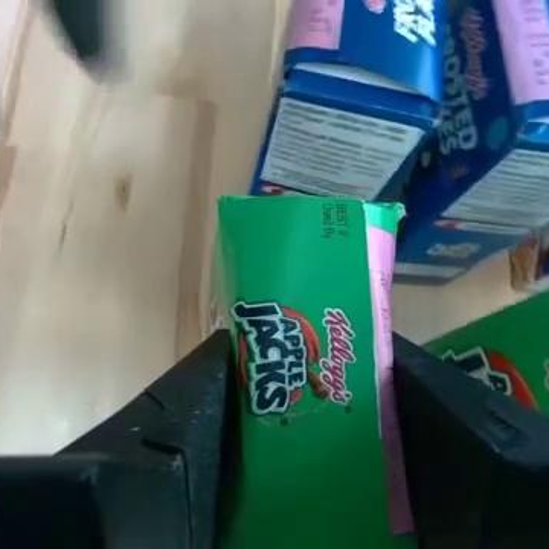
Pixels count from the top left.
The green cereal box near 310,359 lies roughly 2.3 centimetres from the fingertips.
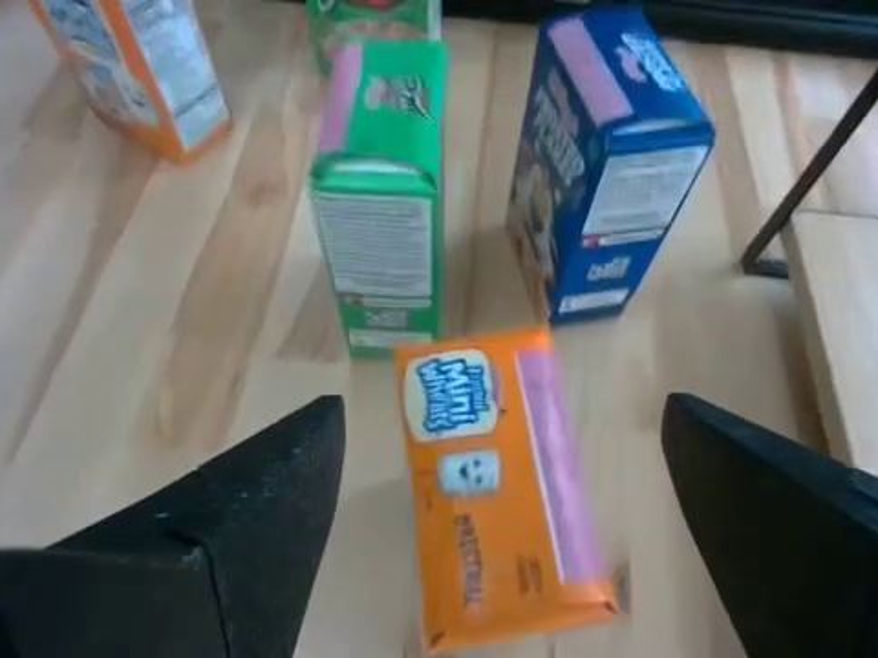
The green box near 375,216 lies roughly 10.6 centimetres from the fingertips.
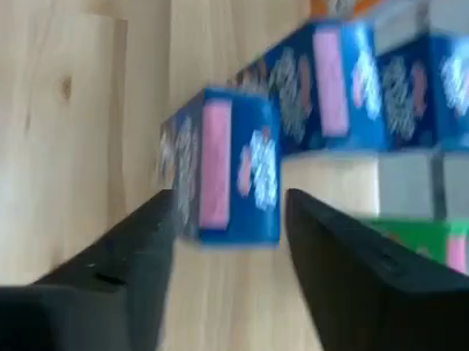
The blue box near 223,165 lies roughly 6.0 centimetres from the fingertips.
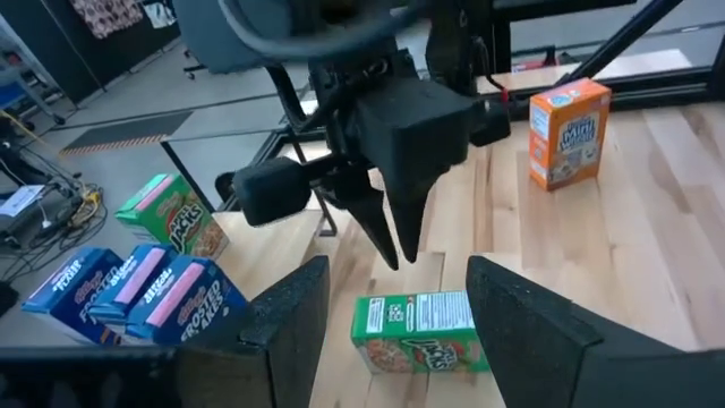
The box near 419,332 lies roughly 21.6 centimetres from the fingertips.
